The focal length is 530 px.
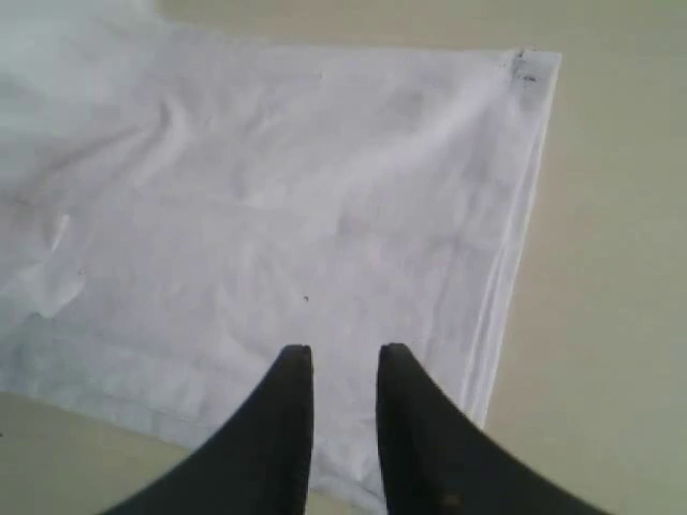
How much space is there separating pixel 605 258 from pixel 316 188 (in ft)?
0.51

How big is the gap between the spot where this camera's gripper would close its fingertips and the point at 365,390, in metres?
0.17

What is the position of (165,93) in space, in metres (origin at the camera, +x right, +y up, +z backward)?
(-0.107, 0.087, -0.325)

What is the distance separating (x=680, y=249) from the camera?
0.852 feet

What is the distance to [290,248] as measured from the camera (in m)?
0.30

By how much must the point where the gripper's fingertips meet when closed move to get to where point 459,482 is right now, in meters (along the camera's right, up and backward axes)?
(0.013, 0.003, 0.053)

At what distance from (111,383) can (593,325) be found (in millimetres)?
261

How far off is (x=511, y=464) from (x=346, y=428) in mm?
217

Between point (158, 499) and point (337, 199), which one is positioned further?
point (337, 199)

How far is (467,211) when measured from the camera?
280 mm

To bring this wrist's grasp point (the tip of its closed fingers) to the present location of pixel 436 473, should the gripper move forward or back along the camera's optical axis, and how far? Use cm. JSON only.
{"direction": "back", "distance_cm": 5.1}

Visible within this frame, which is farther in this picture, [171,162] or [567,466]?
[171,162]

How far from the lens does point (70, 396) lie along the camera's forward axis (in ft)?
1.01

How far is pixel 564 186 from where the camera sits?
0.898 feet

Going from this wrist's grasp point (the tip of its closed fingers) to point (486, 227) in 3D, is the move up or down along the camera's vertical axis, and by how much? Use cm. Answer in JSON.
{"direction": "up", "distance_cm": 3.8}

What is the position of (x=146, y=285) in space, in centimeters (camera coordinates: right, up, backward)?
(-11.3, -2.9, -30.9)

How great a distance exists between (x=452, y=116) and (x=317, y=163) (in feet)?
0.26

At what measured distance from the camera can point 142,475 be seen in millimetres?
293

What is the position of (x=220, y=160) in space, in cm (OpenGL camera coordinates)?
(-7.1, 4.5, -31.2)

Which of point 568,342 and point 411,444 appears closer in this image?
point 411,444

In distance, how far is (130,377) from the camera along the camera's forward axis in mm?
302

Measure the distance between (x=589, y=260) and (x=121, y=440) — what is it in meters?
0.27

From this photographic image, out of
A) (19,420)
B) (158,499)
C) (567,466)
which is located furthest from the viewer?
(19,420)

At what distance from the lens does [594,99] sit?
0.911ft

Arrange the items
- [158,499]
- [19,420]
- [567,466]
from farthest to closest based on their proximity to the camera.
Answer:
[19,420] > [567,466] > [158,499]

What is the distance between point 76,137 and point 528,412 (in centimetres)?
30.4

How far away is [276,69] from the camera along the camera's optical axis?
0.31 meters
